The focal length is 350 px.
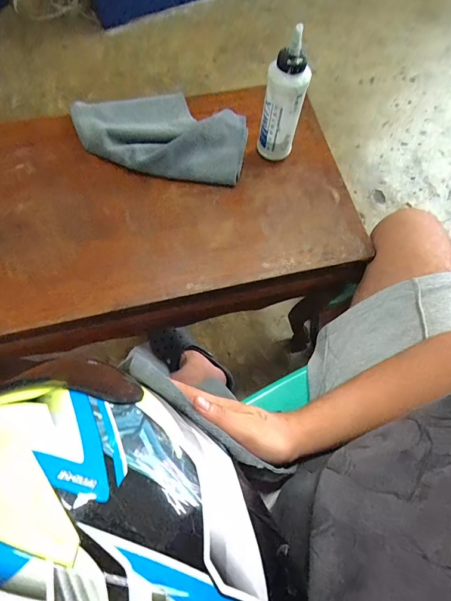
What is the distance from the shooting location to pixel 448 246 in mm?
512

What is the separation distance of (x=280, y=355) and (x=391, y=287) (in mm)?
552

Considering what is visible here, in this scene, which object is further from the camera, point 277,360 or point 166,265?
point 277,360

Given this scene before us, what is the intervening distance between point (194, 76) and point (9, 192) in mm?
1051

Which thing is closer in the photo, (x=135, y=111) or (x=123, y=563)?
(x=123, y=563)

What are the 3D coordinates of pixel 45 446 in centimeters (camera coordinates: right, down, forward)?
(-11.8, 9.6, 23.1)

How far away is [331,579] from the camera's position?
0.247 m

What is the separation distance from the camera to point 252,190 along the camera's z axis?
59.8 cm

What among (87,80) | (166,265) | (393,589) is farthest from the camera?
(87,80)

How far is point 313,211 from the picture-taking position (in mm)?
582

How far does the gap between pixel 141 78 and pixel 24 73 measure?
1.438ft

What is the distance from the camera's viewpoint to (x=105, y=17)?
5.525ft

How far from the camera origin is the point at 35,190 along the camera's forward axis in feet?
1.930

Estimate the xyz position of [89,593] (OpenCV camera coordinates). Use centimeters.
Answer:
(-7.4, 15.9, 19.3)

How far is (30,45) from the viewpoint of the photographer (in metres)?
1.367

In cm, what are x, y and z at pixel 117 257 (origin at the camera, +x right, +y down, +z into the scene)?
(-16.8, -6.8, 55.3)

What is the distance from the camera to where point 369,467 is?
1.005ft

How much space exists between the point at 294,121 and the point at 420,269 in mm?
291

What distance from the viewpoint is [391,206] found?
47.78 inches

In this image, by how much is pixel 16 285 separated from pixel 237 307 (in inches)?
13.36

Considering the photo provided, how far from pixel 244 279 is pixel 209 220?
4.64 inches

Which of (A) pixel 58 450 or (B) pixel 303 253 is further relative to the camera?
(B) pixel 303 253

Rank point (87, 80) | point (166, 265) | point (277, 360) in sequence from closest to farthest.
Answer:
point (166, 265) → point (277, 360) → point (87, 80)
